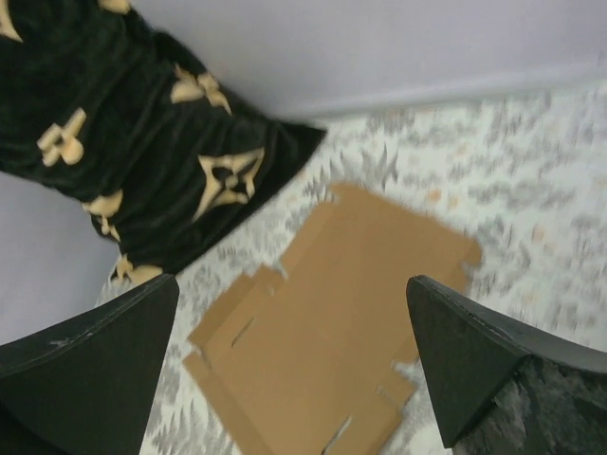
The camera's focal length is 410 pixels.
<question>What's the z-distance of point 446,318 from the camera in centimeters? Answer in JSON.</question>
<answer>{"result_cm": 11.3}</answer>
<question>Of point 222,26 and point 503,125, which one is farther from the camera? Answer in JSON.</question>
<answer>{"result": "point 222,26"}</answer>
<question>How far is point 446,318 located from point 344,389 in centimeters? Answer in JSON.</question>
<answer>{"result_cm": 37.2}</answer>
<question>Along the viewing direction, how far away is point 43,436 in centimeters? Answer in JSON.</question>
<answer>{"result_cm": 7.0}</answer>
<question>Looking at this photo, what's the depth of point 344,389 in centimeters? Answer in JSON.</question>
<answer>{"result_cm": 45.2}</answer>
